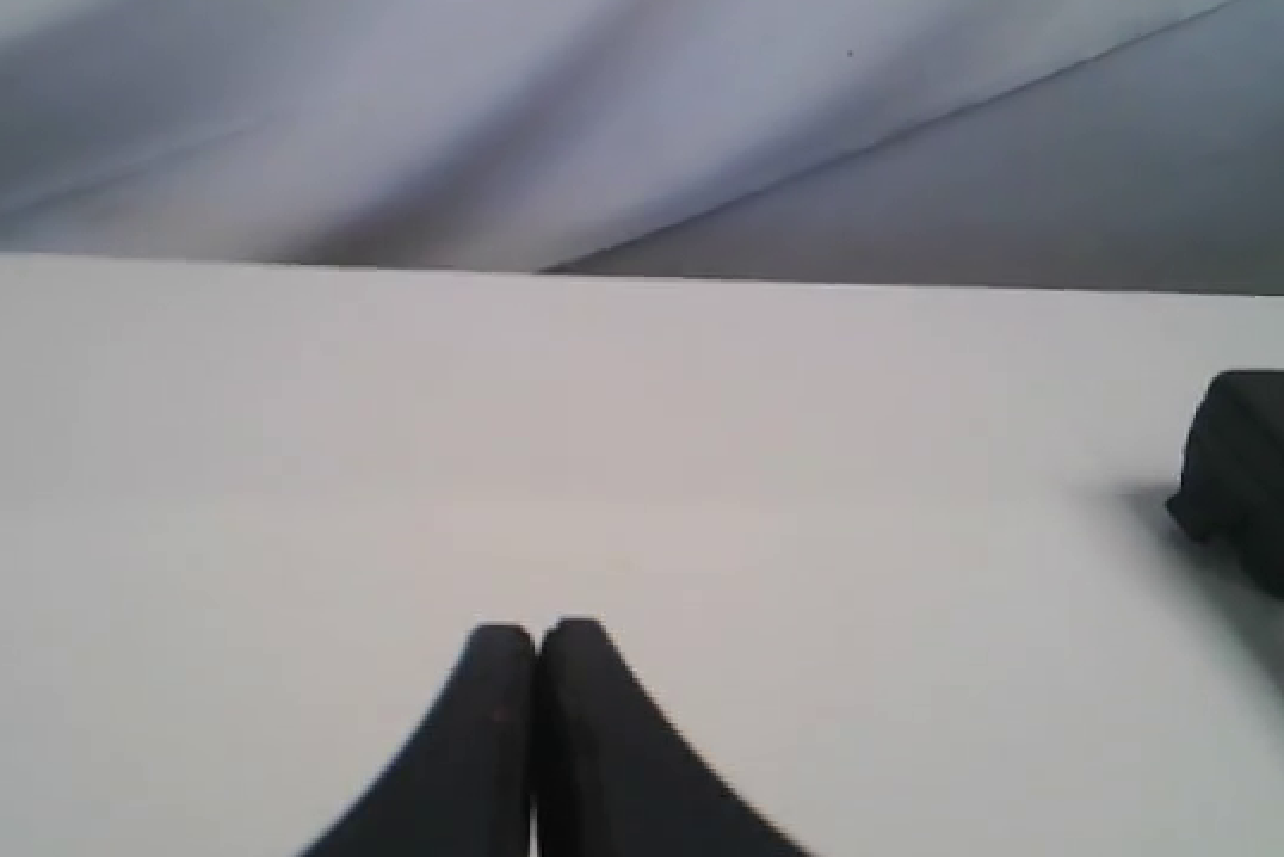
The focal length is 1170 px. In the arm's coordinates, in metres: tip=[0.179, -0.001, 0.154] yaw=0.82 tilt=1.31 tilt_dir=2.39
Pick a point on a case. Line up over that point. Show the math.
Case: pixel (1244, 471)
Spot straight below the gripper: below the picture
Offset right in the picture ~ 0.263 m
Offset up in the picture ~ 0.271 m
Picture right, in the arm's axes = (cos(yaw), sin(yaw)) = (cos(0.82), sin(0.82)) = (0.682, 0.731)
Picture up, in the arm's axes = (-sin(yaw), cos(yaw)) = (-0.731, 0.682)
Move = offset right * picture right + offset up * picture up = 0.263 * (0.682, 0.731) + 0.271 * (-0.731, 0.682) = (-0.019, 0.377) m
Goal = tip + move = (0.179, -0.001) + (-0.019, 0.377) = (0.160, 0.376) m
Distance to move = sqrt((-0.019)**2 + 0.377**2) = 0.377 m
Lined up before the move (within 0.02 m)? 0.377 >= 0.02, so no
